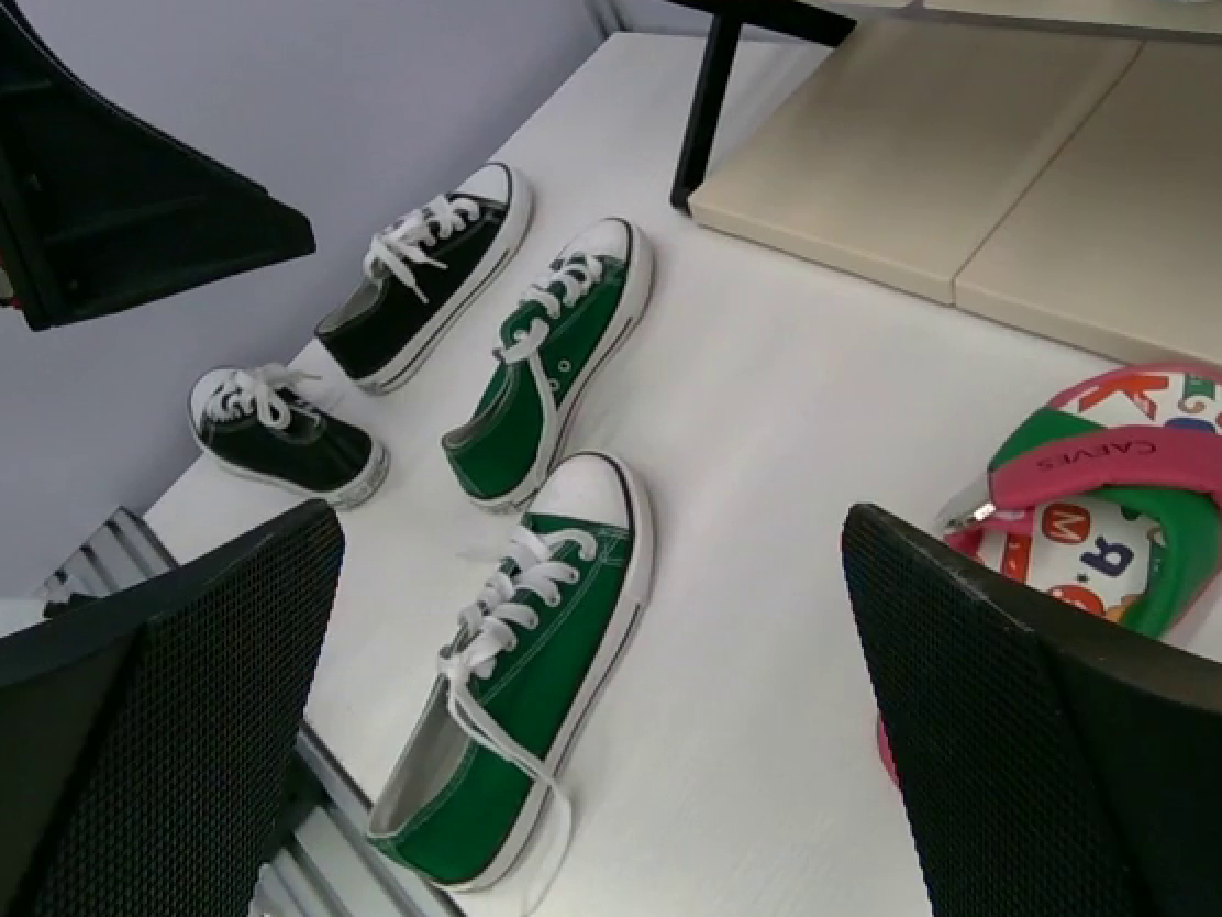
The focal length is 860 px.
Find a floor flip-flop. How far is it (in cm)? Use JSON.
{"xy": [1128, 491], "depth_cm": 35.6}
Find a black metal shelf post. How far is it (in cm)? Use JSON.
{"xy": [732, 12], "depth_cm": 62.4}
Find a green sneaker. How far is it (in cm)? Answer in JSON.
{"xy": [576, 315], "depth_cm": 61.2}
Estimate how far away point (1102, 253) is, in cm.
49.4
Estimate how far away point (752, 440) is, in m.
0.55
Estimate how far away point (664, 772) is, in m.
0.45
